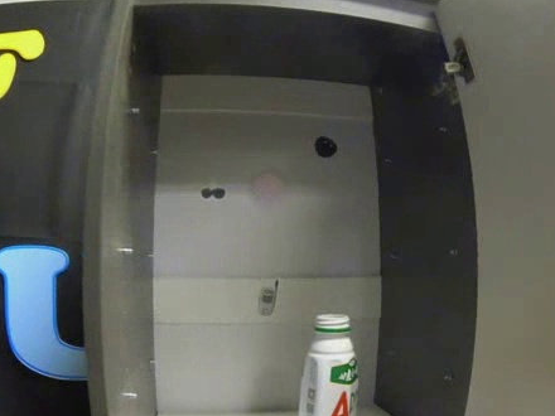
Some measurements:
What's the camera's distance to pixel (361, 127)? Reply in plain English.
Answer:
Somewhere near 67.1 cm.
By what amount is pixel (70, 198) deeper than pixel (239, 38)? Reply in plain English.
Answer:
Something like 21.3 cm.
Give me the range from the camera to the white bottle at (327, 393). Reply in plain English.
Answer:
37.4 cm.
